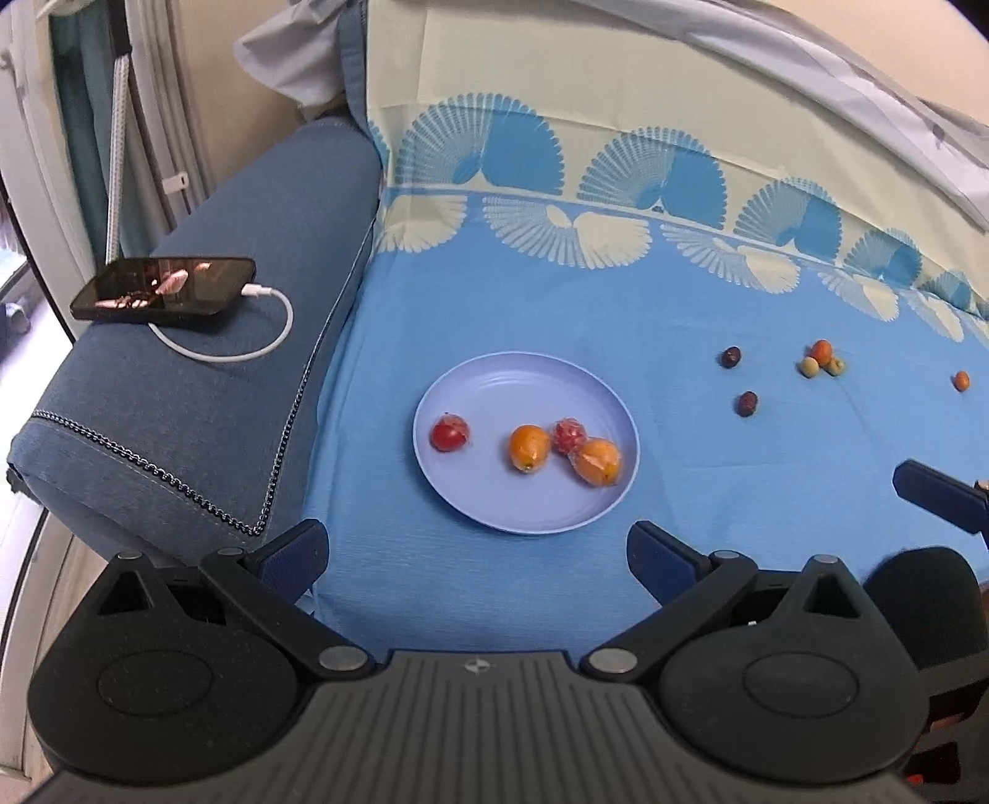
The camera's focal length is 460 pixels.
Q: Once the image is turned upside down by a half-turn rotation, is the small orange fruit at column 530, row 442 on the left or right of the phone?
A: left
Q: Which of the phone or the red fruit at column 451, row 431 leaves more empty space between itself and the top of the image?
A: the red fruit
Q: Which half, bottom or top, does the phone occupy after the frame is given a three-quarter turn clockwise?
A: bottom
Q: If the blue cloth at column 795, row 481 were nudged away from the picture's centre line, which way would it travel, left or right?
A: right
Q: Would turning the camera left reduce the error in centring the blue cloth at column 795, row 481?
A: no
